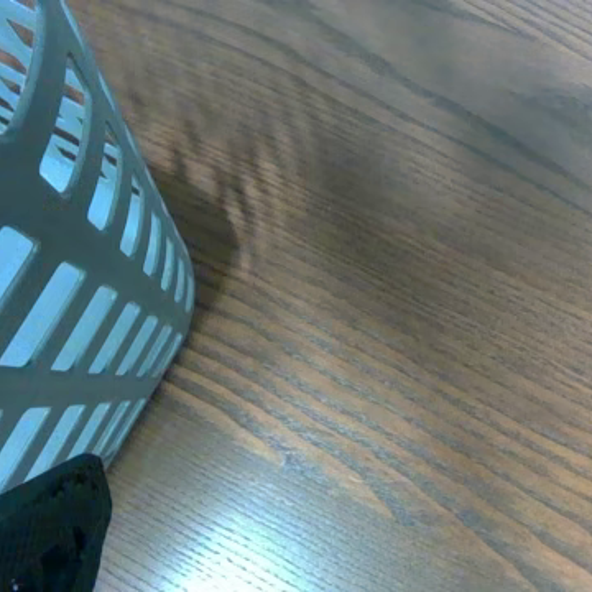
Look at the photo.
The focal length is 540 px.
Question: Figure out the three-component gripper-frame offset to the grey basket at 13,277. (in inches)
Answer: 2.5 inches to the left, 1.3 inches up and 0.8 inches forward to get there.

